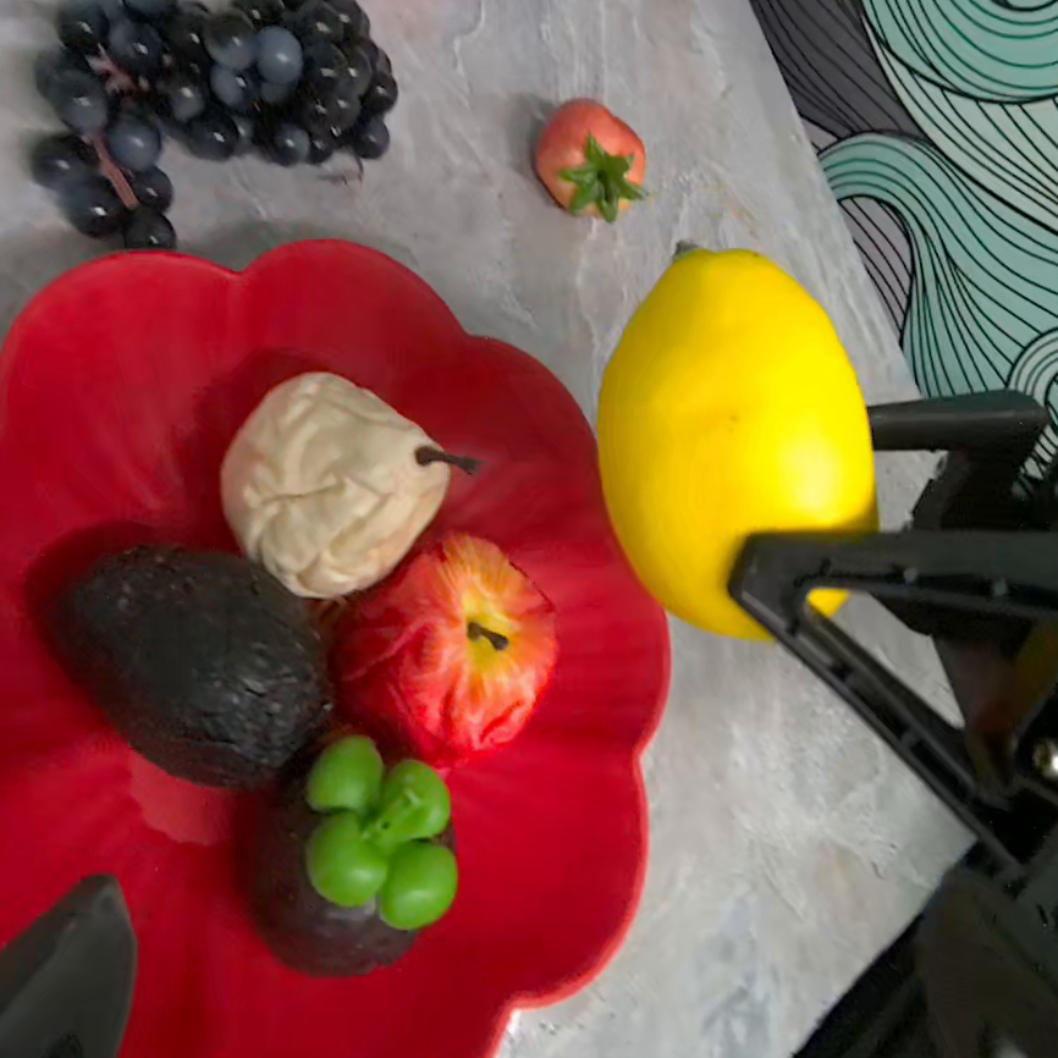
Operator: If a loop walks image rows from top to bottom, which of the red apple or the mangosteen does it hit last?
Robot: The mangosteen.
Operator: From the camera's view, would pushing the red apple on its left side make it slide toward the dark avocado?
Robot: No.
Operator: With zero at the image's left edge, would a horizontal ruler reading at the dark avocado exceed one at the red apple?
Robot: No.
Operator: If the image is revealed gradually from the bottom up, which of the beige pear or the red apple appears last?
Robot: The beige pear.
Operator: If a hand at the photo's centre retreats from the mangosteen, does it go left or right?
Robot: Right.
